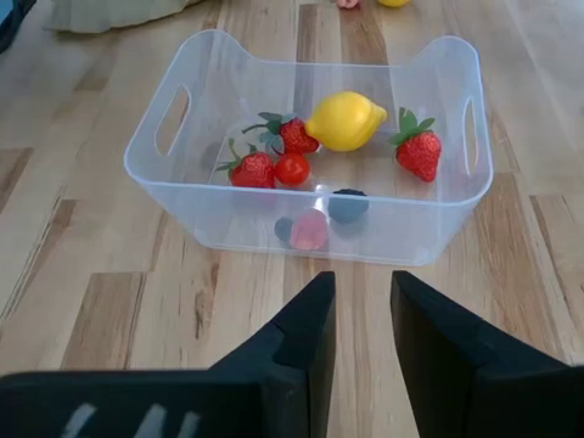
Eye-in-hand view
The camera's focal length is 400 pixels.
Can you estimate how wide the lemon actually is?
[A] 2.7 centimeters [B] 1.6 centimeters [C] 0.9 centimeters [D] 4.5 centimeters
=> [D]
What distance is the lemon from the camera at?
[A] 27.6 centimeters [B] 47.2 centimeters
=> [A]
